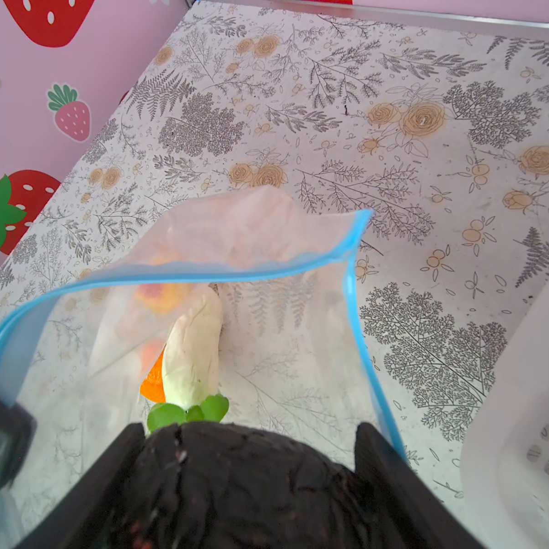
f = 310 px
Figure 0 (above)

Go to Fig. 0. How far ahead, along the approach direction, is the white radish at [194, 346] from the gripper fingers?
5.5 inches
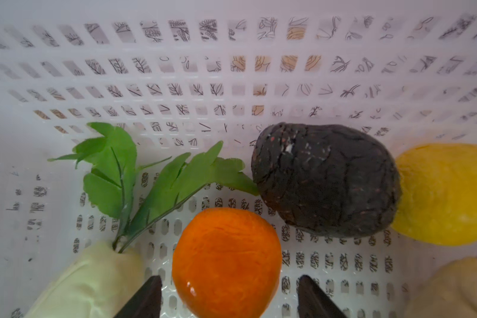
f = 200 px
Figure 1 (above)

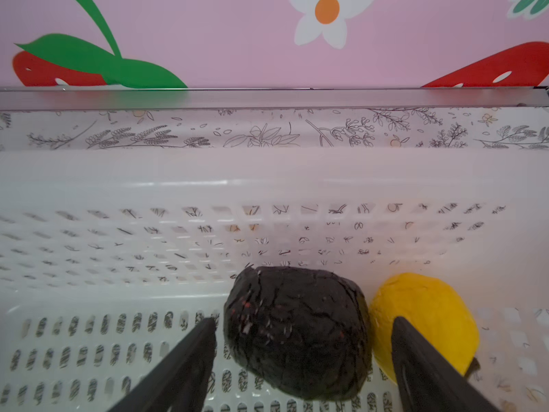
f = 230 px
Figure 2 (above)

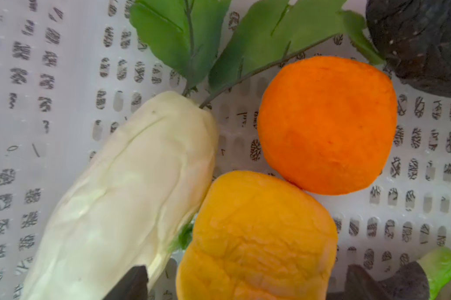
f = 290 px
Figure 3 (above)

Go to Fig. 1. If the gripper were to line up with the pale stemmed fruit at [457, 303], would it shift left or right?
right
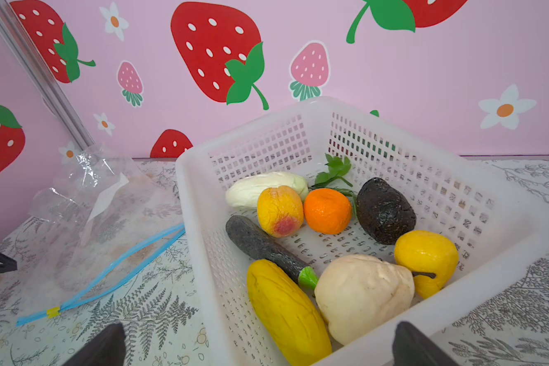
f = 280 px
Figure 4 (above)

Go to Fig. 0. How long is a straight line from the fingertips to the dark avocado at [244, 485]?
1.0 inches
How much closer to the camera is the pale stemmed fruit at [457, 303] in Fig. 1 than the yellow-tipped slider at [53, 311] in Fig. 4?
12.0 inches
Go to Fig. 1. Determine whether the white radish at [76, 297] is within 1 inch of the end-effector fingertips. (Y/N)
N
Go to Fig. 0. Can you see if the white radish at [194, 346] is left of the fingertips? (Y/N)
Y
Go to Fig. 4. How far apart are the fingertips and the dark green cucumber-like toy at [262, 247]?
9.6 inches
